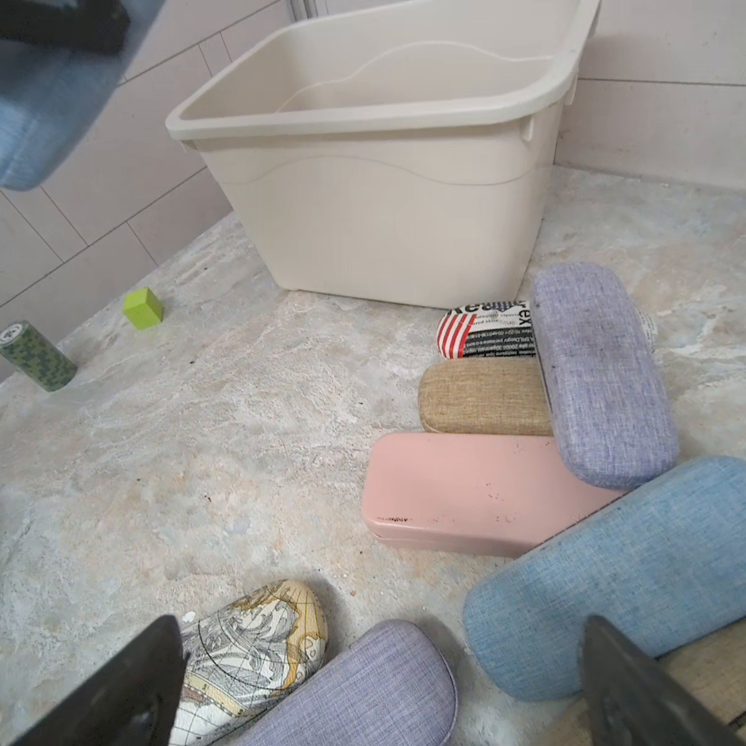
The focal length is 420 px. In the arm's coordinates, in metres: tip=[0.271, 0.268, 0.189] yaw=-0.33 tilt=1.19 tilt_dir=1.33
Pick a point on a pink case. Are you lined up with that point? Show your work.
Pink case: at (468, 492)
Going straight down, the gripper lands at: (445, 717)
Offset right in the picture ≈ 0.027 m
Offset up in the picture ≈ 0.107 m
Picture right, in the arm's axes = (cos(yaw), sin(yaw)) = (cos(-0.33), sin(-0.33)) = (0.946, -0.324)
Picture up, in the arm's axes = (-sin(yaw), cos(yaw)) = (0.324, 0.946)
Move = offset right * picture right + offset up * picture up = 0.027 * (0.946, -0.324) + 0.107 * (0.324, 0.946) = (0.060, 0.092) m
Target = tip + move = (0.271, 0.268) + (0.060, 0.092) = (0.331, 0.360) m
Distance to move = sqrt(0.060^2 + 0.092^2) = 0.110 m
Lined up (within 0.02 m)? 0.110 >= 0.02, so no
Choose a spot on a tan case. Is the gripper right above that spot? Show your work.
Tan case: at (480, 393)
Going straight down, the gripper lands at: (445, 717)
Offset right in the picture ≈ 0.045 m
Offset up in the picture ≈ 0.172 m
Picture right, in the arm's axes = (cos(yaw), sin(yaw)) = (cos(-0.33), sin(-0.33)) = (0.946, -0.324)
Picture up, in the arm's axes = (-sin(yaw), cos(yaw)) = (0.324, 0.946)
Move = offset right * picture right + offset up * picture up = 0.045 * (0.946, -0.324) + 0.172 * (0.324, 0.946) = (0.098, 0.148) m
Target = tip + move = (0.271, 0.268) + (0.098, 0.148) = (0.369, 0.416) m
Distance to move = sqrt(0.098^2 + 0.148^2) = 0.178 m
Lined up (within 0.02 m)? 0.178 >= 0.02, so no
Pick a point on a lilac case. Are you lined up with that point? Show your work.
Lilac case: at (363, 684)
Going straight down, the gripper lands at: (445, 717)
Offset right in the picture ≈ -0.040 m
Offset up in the picture ≈ 0.013 m
Picture right, in the arm's axes = (cos(yaw), sin(yaw)) = (cos(-0.33), sin(-0.33)) = (0.946, -0.324)
Picture up, in the arm's axes = (-sin(yaw), cos(yaw)) = (0.324, 0.946)
Move = offset right * picture right + offset up * picture up = -0.040 * (0.946, -0.324) + 0.013 * (0.324, 0.946) = (-0.034, 0.025) m
Target = tip + move = (0.271, 0.268) + (-0.034, 0.025) = (0.237, 0.293) m
Distance to move = sqrt((-0.034)^2 + 0.025^2) = 0.042 m
Lined up (within 0.02 m)? 0.042 >= 0.02, so no
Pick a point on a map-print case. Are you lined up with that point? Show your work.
Map-print case: at (248, 651)
Going straight down, the gripper lands at: (445, 717)
Offset right in the picture ≈ -0.108 m
Offset up in the picture ≈ 0.029 m
Picture right, in the arm's axes = (cos(yaw), sin(yaw)) = (cos(-0.33), sin(-0.33)) = (0.946, -0.324)
Picture up, in the arm's axes = (-sin(yaw), cos(yaw)) = (0.324, 0.946)
Move = offset right * picture right + offset up * picture up = -0.108 * (0.946, -0.324) + 0.029 * (0.324, 0.946) = (-0.093, 0.062) m
Target = tip + move = (0.271, 0.268) + (-0.093, 0.062) = (0.178, 0.330) m
Distance to move = sqrt((-0.093)^2 + 0.062^2) = 0.112 m
Lined up (within 0.02 m)? 0.112 >= 0.02, so no
